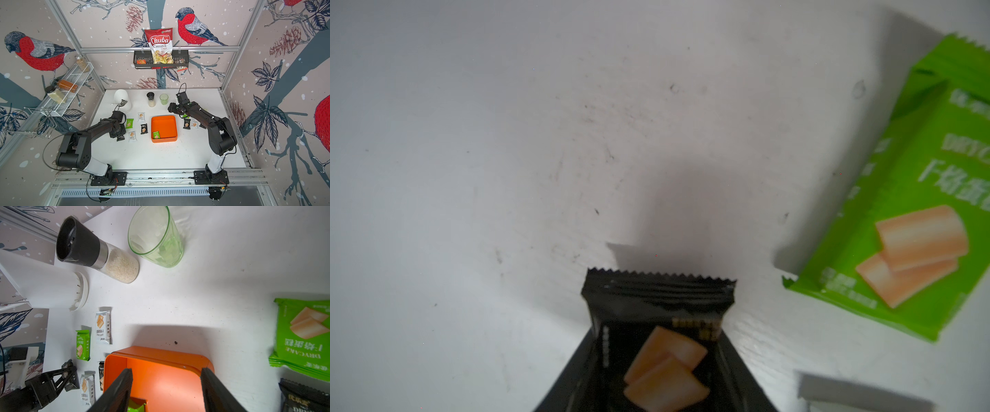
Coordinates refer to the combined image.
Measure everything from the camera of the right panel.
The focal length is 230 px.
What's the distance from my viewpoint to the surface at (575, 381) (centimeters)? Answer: Around 6.5cm
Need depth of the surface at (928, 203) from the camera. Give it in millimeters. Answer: Around 69mm
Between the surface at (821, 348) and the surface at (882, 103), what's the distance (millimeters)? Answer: Around 89mm
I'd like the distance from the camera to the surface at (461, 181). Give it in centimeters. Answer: Around 9.6cm
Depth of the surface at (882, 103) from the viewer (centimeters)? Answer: Around 7.7cm
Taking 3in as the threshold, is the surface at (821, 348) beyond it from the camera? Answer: Yes
